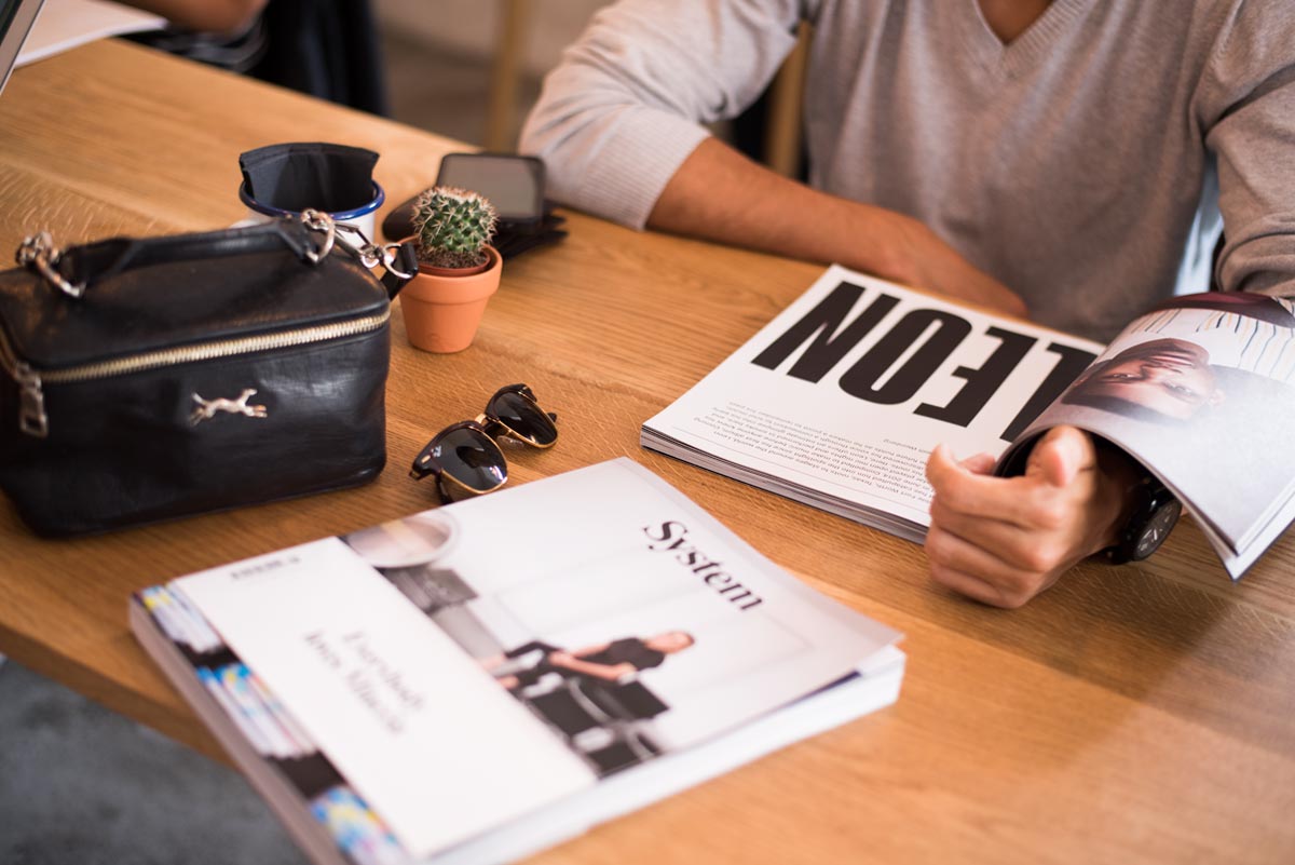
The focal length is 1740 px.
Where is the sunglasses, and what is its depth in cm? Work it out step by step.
Location: (479, 448)
Edge pixels: (416, 480), (539, 407)
Size in the image = sqrt((539 - 416)^2 + (480 - 407)^2) = 143 px
Actual size ≈ 8.7 cm
Depth = focal length * actual size / size in the image = 1740 * 8.7 / 143 = 105.9 cm
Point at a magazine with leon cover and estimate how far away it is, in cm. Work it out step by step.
Location: (867, 397)
Edge pixels: (641, 436), (1095, 355)
Size in the image = sqrt((1095 - 641)^2 + (436 - 355)^2) = 461 px
Actual size ≈ 31.5 cm
Depth = focal length * actual size / size in the image = 1740 * 31.5 / 461 = 118.9 cm
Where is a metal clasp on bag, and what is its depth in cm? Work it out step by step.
Location: (358, 248)
Edge pixels: (302, 214), (410, 279)
Size in the image = sqrt((410 - 302)^2 + (279 - 214)^2) = 126 px
Actual size ≈ 7.7 cm
Depth = focal length * actual size / size in the image = 1740 * 7.7 / 126 = 106.3 cm
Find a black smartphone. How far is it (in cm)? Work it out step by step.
Location: (487, 181)
Edge pixels: (387, 214), (543, 180)
Size in the image = sqrt((543 - 387)^2 + (214 - 180)^2) = 160 px
Actual size ≈ 12.3 cm
Depth = focal length * actual size / size in the image = 1740 * 12.3 / 160 = 133.8 cm
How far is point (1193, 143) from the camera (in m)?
1.458
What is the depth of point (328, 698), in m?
0.879
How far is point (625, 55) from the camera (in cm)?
144.7
